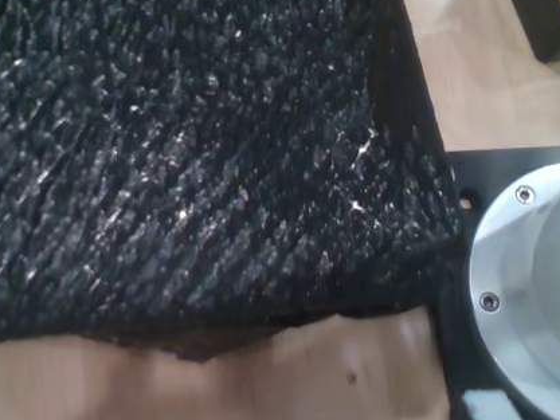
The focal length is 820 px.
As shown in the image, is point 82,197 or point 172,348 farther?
point 172,348

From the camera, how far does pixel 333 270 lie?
26.6 centimetres

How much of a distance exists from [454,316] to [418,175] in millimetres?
101

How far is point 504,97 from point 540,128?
0.89 inches

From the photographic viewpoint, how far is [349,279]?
0.884ft

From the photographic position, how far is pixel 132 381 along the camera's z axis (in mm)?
337

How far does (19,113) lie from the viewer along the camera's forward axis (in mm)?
273

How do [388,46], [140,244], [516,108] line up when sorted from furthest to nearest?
[516,108]
[388,46]
[140,244]

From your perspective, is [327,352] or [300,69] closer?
[300,69]

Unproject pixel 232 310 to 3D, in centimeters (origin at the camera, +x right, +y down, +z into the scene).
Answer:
(-1.5, 3.2, 26.4)

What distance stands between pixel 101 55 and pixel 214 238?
7.9 cm

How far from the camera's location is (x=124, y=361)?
33.9 centimetres

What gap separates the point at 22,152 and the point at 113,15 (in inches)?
2.43

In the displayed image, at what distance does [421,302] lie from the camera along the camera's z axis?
0.280m

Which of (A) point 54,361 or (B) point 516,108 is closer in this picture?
(A) point 54,361

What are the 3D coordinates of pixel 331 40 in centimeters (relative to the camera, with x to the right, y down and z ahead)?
(1.9, -6.2, 30.1)

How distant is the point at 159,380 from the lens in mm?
339

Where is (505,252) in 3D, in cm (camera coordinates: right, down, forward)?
(9.8, 1.9, 36.5)

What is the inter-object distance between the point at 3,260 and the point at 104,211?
0.115ft

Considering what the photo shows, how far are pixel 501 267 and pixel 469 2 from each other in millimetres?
144

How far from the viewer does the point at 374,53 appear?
0.302 metres

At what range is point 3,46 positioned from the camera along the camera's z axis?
280mm

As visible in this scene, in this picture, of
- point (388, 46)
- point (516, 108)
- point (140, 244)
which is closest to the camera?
point (140, 244)
